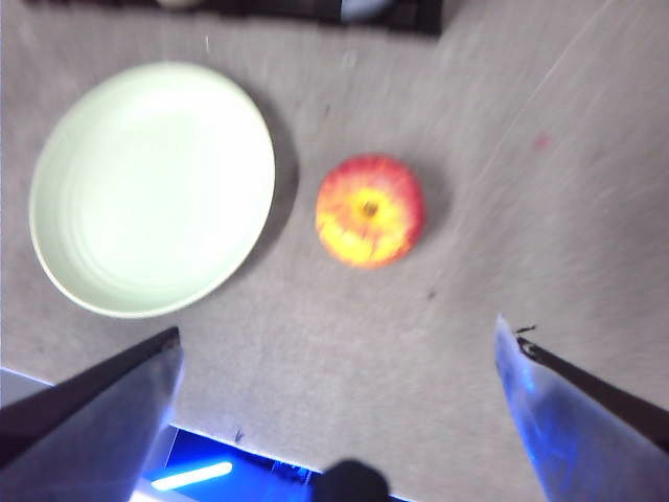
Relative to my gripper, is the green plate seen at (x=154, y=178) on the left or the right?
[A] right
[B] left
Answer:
B
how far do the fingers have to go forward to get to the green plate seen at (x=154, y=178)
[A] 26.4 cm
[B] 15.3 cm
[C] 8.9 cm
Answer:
A
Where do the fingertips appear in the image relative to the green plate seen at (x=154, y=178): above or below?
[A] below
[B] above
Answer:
A
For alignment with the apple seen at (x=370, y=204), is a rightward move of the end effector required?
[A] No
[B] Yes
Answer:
B
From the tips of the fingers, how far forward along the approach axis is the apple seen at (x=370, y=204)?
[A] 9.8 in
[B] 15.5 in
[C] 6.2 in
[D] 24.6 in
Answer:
C
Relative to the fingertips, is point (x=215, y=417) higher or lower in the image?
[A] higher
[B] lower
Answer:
B
